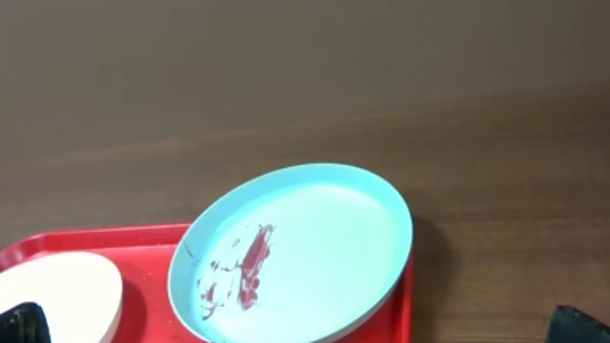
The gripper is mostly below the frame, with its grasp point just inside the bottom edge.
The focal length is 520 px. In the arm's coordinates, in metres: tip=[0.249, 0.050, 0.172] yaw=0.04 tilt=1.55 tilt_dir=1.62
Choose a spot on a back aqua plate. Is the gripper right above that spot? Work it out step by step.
Back aqua plate: at (294, 251)
Going straight down, the gripper lands: below the picture
Error right in the picture ≈ -0.045 m
Error up in the picture ≈ 0.246 m
Picture right, in the arm's axes = (cos(yaw), sin(yaw)) = (cos(0.04), sin(0.04)) = (0.999, 0.040)
Picture up, in the arm's axes = (-sin(yaw), cos(yaw)) = (-0.040, 0.999)
Move = error right × picture right + error up × picture up = -0.045 × (0.999, 0.040) + 0.246 × (-0.040, 0.999) = (-0.055, 0.244) m
Goal = tip + move = (0.249, 0.050) + (-0.055, 0.244) = (0.194, 0.294) m
Distance to move = √((-0.055)² + 0.244²) = 0.250 m
Lined up (within 0.02 m)? 0.250 ≥ 0.02, so no
